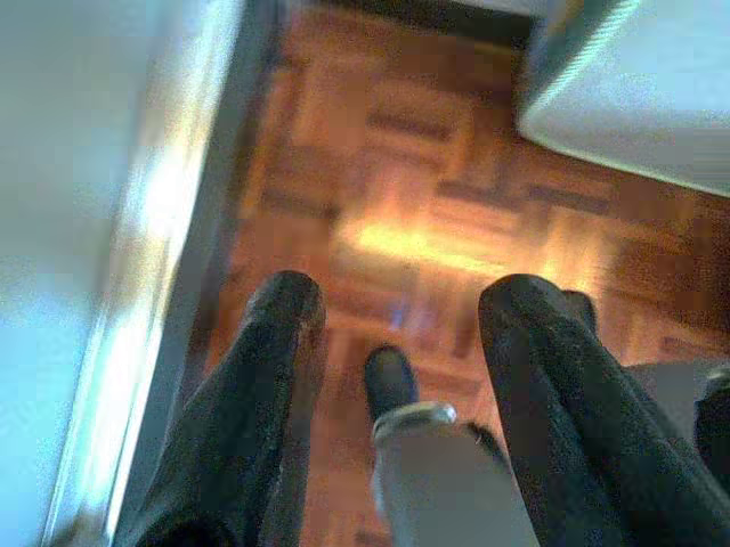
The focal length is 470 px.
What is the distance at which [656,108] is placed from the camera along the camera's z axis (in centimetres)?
48.6

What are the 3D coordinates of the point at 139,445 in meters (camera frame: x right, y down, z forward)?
(-0.268, 0.202, 0.540)

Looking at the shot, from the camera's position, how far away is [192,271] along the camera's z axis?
1.871ft

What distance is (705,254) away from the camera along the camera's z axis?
66.2 centimetres

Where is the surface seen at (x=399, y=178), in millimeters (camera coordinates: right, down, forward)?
(45, -134, 655)

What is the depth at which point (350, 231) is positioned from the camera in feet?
2.125

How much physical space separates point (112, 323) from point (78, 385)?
0.234 feet

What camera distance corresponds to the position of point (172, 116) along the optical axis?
525 millimetres

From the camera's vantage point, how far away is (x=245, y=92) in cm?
60.4

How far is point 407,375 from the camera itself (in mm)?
621

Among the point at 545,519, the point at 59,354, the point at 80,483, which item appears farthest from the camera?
the point at 80,483

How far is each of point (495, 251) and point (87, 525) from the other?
0.604 meters

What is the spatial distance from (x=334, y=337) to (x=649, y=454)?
59.9cm

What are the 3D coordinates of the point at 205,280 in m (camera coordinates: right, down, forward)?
(-0.211, 0.010, 0.600)

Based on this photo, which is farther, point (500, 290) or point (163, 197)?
point (163, 197)

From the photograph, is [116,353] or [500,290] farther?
[116,353]

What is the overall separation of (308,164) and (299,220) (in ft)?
0.262

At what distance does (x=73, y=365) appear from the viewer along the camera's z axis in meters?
0.461

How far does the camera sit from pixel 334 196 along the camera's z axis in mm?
650

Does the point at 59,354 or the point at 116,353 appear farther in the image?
the point at 116,353

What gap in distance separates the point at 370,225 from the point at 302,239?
9.6 cm

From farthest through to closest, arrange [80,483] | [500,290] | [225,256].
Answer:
[225,256] → [80,483] → [500,290]

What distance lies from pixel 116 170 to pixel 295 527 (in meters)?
0.490
